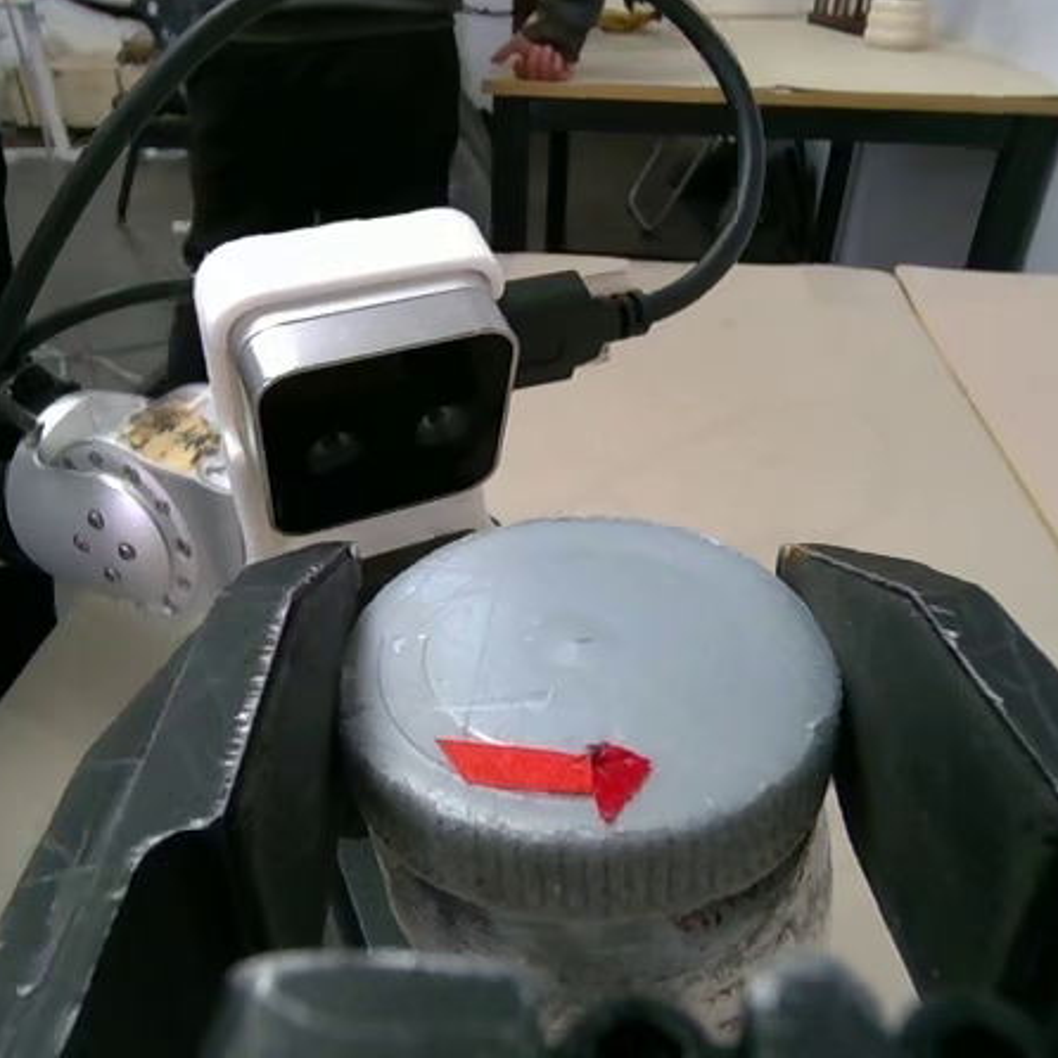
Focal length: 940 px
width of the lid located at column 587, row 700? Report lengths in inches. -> 1.7 inches.
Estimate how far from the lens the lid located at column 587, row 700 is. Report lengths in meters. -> 0.081 meters.
